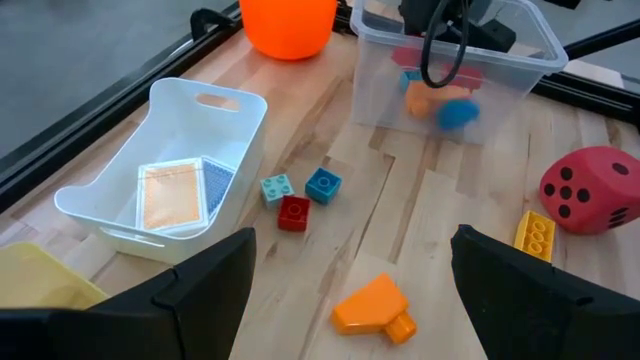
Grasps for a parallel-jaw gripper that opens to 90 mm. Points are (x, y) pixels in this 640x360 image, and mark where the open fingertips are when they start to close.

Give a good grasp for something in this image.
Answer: [[303, 181], [342, 201]]

